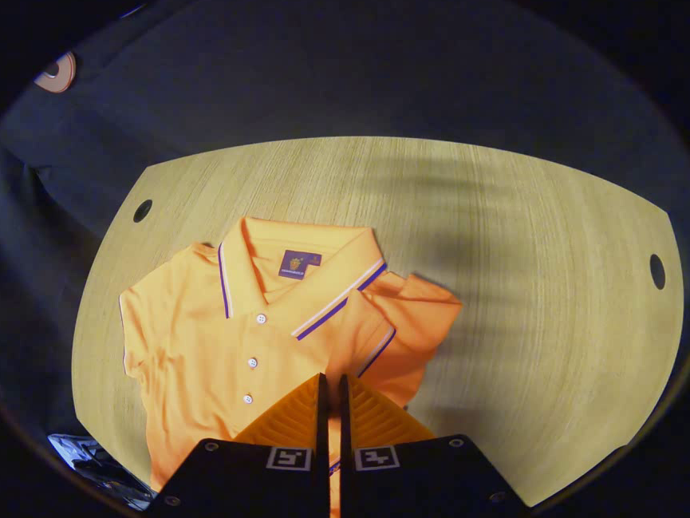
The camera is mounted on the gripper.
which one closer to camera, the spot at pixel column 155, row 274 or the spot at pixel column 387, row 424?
spot at pixel column 387, row 424
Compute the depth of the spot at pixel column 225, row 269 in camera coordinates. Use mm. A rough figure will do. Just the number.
246
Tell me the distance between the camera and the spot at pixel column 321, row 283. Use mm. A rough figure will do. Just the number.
218
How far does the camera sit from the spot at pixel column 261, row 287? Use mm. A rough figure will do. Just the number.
238
